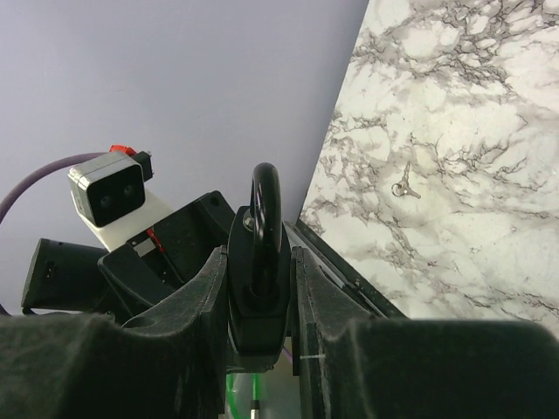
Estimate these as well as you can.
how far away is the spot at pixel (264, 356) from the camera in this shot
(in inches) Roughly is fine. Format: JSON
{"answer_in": 5}
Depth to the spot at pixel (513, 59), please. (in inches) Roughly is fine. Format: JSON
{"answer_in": 14}
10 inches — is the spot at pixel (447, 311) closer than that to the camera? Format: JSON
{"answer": false}
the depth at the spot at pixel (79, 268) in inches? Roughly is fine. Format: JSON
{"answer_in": 11}
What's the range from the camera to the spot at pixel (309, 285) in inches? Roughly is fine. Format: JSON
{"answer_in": 4}
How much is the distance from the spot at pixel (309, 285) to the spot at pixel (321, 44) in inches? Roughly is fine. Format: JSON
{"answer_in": 28}
